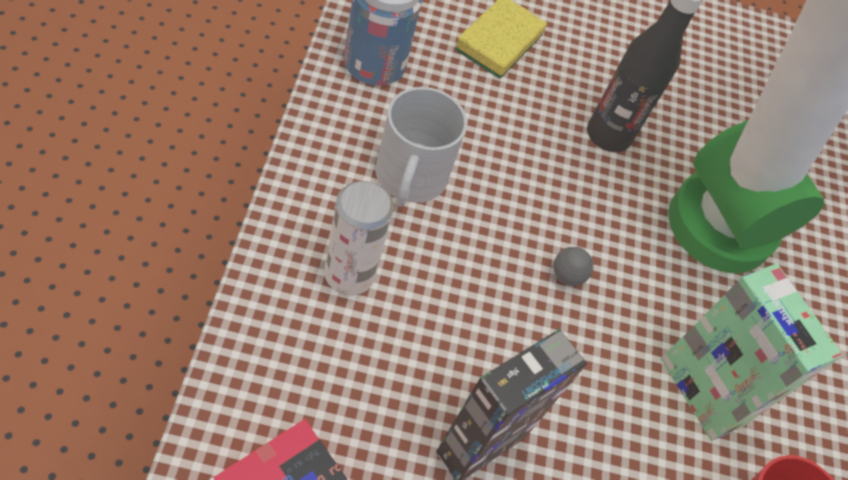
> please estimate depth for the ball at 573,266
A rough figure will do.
91 cm
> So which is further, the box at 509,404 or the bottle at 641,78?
the bottle
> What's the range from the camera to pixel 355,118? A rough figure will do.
101 cm
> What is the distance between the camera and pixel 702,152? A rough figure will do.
95 cm
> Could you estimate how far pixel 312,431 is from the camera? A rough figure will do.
75 cm
